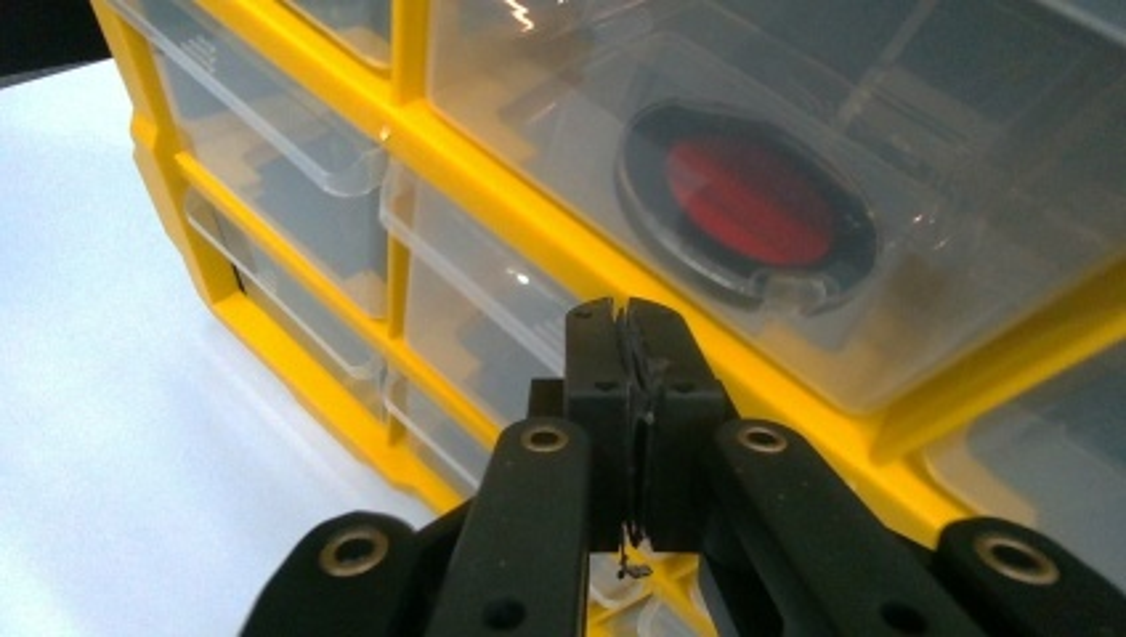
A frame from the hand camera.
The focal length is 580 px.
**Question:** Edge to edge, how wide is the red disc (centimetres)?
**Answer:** 1.9

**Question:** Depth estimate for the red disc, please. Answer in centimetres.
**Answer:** 9.8

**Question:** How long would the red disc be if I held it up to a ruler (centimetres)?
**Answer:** 3.1

